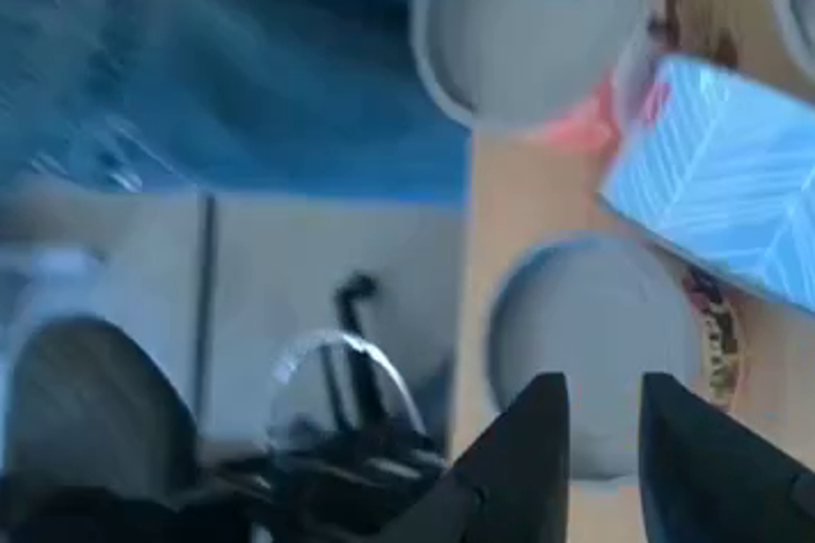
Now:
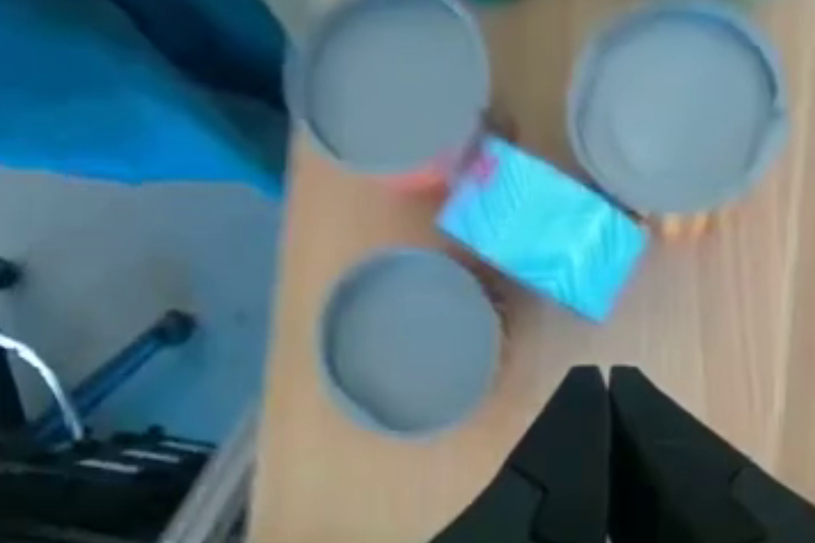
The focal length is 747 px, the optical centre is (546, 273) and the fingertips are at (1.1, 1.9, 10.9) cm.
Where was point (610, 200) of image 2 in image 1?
out of view
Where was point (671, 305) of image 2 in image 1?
out of view
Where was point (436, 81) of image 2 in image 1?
out of view
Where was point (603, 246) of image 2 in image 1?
out of view
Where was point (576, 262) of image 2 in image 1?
[799, 229]
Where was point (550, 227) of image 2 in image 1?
[746, 177]
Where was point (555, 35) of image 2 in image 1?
out of view
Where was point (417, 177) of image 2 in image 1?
[577, 130]
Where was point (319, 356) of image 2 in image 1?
[483, 369]
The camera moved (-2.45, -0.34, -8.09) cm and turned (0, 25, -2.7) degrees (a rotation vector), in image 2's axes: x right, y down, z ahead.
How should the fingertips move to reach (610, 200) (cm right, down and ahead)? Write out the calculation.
Match in image 1: out of view, so can't triangulate
Estimated depth ≈ 23.3 cm
Right of the camera = (x - centre x) · depth / focal length = (610 - 546) · 23.3 / 747 = 2.0 cm
Down from the camera = (y - centre y) · depth / focal length = (200 - 273) · 23.3 / 747 = -2.3 cm
Offset = (right, down, depth) - fingertips = (2.0, -2.3, 23.3) - (1.1, 1.9, 10.9) = (0.9, -4.2, 12.4) cm
Between the fingers? no
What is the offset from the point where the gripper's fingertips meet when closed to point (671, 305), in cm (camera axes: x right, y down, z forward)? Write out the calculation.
Match in image 1: out of view, so can't triangulate
Estimated depth ≈ 27.2 cm
Right of the camera = (x - centre x) · depth / focal length = (671 - 546) · 27.2 / 747 = 4.6 cm
Down from the camera = (y - centre y) · depth / focal length = (305 - 273) · 27.2 / 747 = 1.2 cm
Offset = (right, down, depth) - fingertips = (4.6, 1.2, 27.2) - (1.1, 1.9, 10.9) = (3.5, -0.7, 16.3) cm
Between the fingers? no
